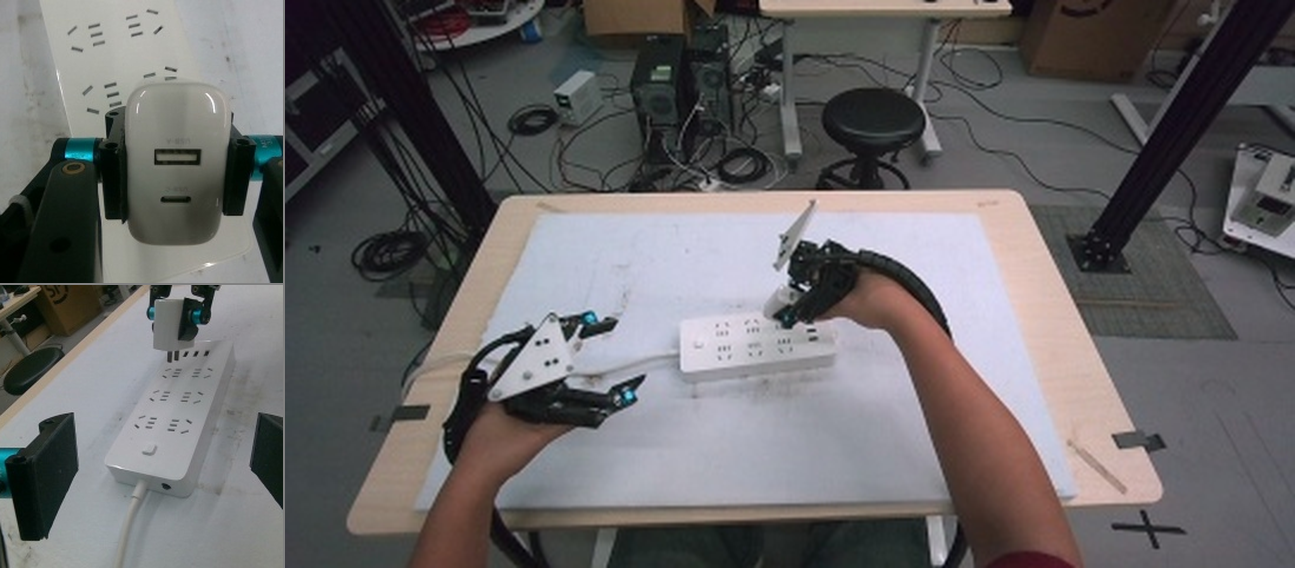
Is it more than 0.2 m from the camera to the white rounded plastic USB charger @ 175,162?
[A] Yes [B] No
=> B
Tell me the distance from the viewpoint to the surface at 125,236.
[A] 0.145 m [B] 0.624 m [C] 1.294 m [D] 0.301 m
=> A
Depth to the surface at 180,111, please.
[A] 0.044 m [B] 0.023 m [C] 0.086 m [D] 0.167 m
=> C
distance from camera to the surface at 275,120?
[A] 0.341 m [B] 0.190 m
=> B
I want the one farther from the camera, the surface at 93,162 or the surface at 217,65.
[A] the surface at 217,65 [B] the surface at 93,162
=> A
